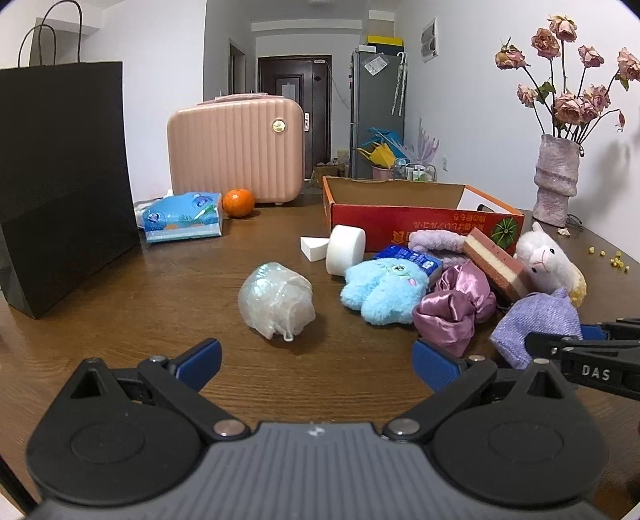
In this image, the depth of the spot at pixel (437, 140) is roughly 198 centimetres.
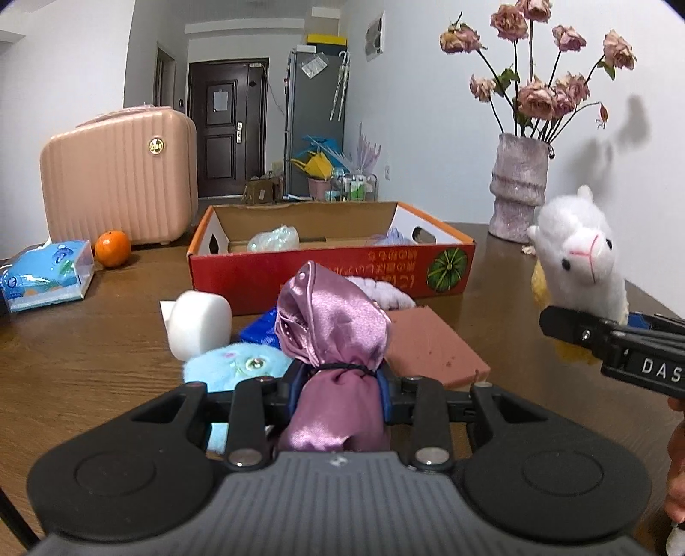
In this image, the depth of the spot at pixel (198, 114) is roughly 385 centimetres.
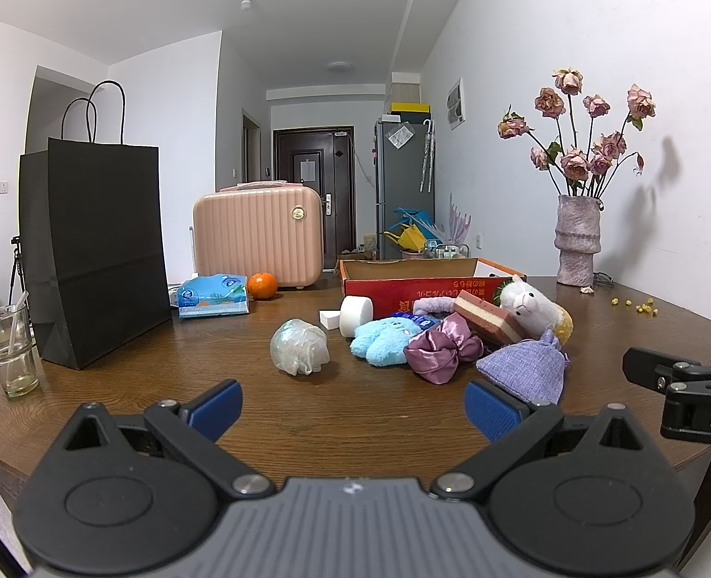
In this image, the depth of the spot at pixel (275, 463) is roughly 24 centimetres.
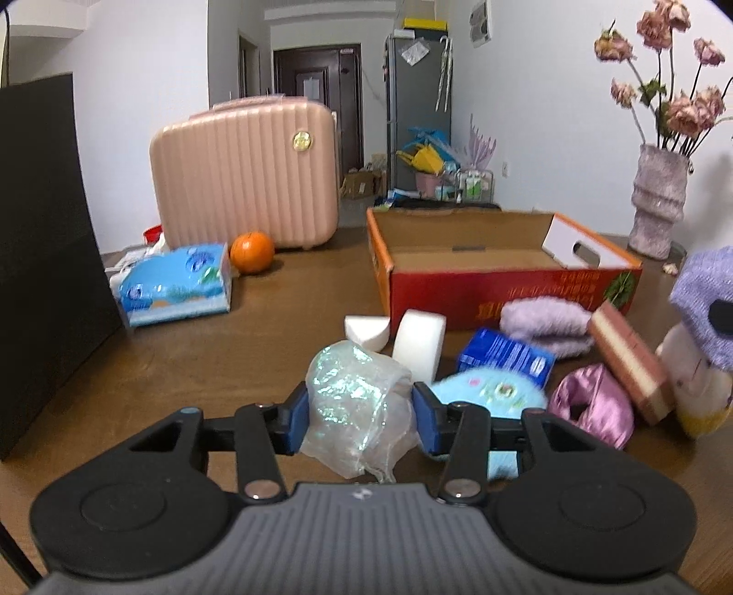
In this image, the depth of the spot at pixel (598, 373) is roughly 20 centimetres.
